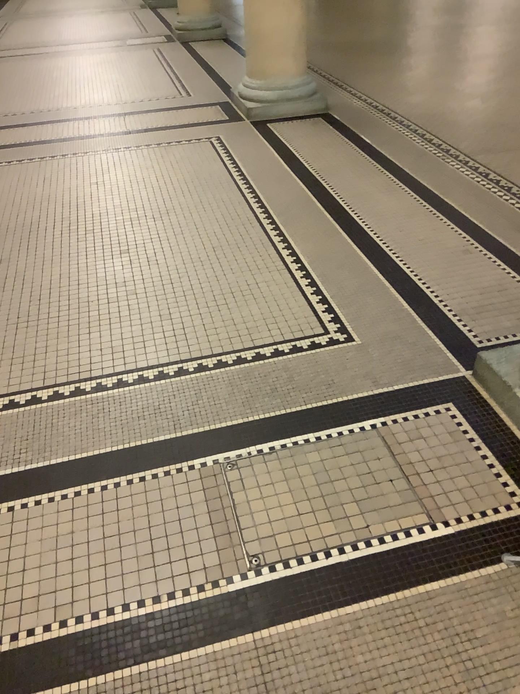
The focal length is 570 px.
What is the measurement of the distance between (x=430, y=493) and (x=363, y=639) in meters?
0.51

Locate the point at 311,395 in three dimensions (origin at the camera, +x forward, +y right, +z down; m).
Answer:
(2.12, 0.19, 0.21)

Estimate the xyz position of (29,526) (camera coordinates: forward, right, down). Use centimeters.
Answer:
(168, -67, 55)

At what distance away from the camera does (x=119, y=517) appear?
1718 millimetres

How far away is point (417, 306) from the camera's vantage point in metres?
2.57

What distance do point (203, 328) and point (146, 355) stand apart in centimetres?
29

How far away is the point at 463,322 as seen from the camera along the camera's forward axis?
2.43 meters

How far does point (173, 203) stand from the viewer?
3605mm

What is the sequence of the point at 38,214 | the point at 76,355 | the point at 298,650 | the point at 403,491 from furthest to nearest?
the point at 38,214
the point at 76,355
the point at 403,491
the point at 298,650

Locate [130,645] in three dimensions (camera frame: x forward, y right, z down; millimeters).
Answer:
(1409, -316, 750)

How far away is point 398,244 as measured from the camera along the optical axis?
304cm

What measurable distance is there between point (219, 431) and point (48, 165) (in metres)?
3.11

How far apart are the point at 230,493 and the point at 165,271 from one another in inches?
57.5

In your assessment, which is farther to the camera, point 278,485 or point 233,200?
point 233,200

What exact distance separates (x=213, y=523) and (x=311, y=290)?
133cm

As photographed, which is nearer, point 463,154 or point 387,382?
point 387,382

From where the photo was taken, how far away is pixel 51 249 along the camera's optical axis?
3.17 meters

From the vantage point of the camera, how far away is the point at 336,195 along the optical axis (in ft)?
11.8

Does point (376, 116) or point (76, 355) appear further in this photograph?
point (376, 116)

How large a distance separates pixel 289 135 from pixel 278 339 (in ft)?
8.98

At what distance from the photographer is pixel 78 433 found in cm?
201

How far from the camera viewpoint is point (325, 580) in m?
1.53

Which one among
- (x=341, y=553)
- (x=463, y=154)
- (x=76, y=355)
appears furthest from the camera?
(x=463, y=154)
